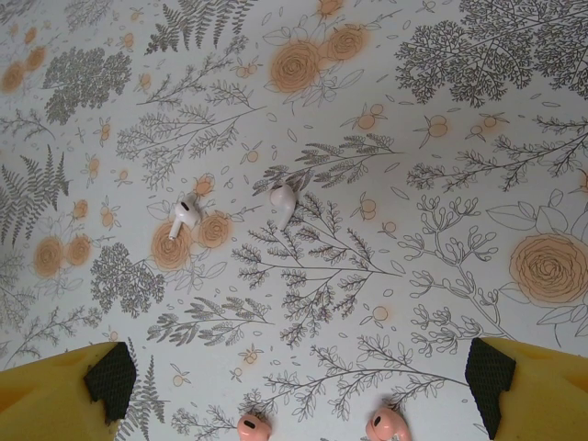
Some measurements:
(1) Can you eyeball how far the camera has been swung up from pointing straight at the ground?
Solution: about 24 deg
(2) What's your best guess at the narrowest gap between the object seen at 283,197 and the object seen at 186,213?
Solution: about 6 centimetres
